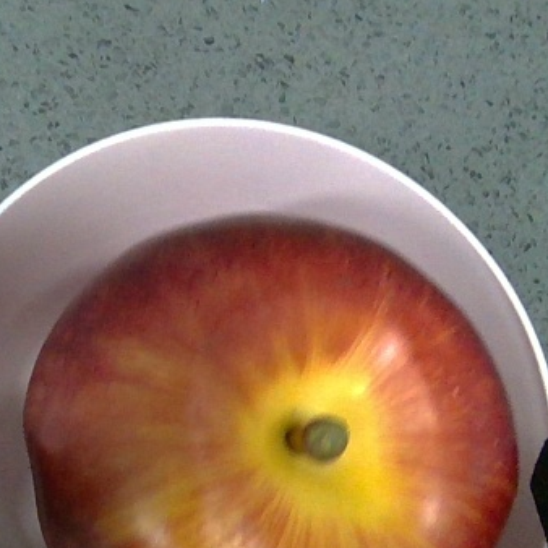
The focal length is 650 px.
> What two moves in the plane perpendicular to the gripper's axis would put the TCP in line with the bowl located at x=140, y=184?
Left: 2.1 centimeters and up: 2.9 centimeters
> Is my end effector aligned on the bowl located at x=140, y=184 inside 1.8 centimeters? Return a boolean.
False
